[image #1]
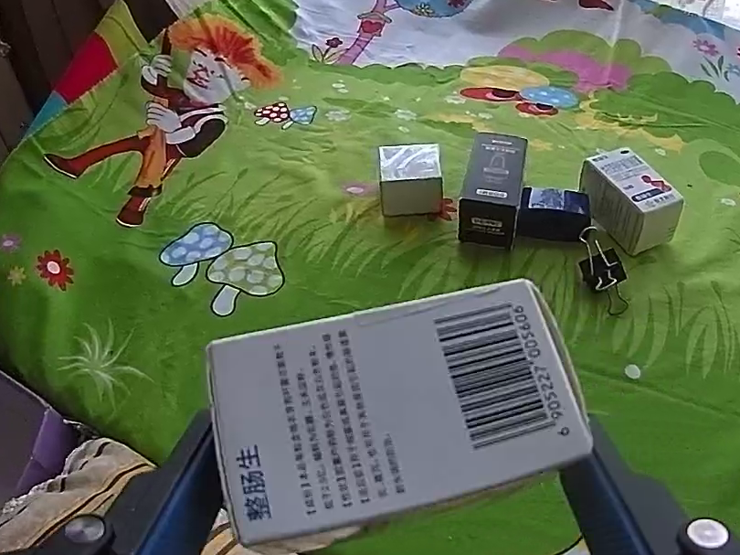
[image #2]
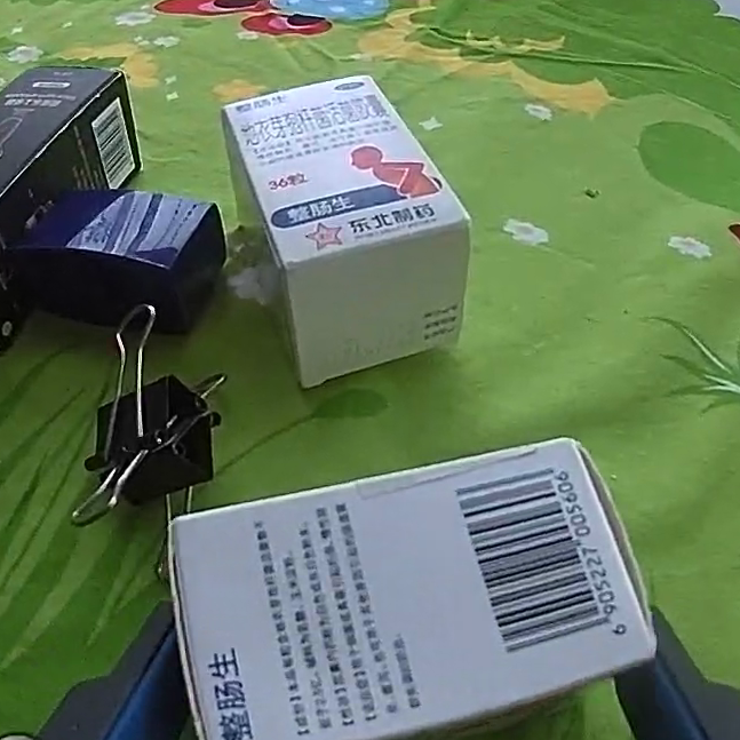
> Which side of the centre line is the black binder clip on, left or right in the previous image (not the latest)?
Right
